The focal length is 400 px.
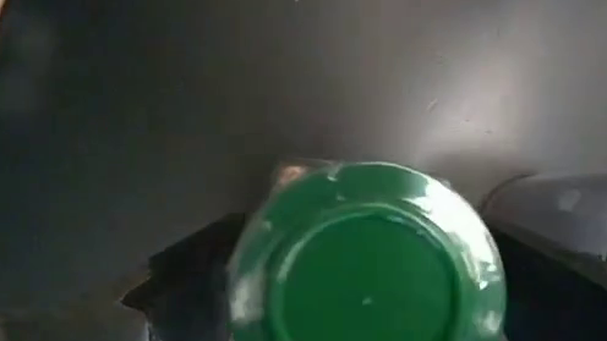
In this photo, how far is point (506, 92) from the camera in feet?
0.533

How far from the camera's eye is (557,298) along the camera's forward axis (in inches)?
2.82

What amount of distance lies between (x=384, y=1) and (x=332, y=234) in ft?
0.432

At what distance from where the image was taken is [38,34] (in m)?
0.173

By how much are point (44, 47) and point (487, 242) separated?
0.189 meters

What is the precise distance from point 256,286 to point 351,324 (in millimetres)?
17

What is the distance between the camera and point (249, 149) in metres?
0.169

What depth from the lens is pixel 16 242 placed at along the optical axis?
17.6 centimetres

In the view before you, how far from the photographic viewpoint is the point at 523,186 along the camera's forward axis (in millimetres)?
157

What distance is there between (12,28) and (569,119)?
0.794ft

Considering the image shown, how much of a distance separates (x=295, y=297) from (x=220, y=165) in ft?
0.367

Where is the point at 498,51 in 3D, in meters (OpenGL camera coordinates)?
(0.084, 0.051, -0.162)

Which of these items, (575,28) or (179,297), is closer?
(179,297)

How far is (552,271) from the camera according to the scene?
0.073m

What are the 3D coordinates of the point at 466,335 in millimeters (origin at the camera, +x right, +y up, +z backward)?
(28, -28, -65)

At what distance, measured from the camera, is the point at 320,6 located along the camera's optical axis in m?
0.166

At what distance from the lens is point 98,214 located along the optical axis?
173 mm

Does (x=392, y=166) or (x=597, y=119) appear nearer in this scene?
(x=392, y=166)

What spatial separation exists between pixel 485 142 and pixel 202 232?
12.6cm

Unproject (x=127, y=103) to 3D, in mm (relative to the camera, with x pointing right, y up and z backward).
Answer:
(-75, 29, -172)

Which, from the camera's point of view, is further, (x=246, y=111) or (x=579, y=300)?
(x=246, y=111)
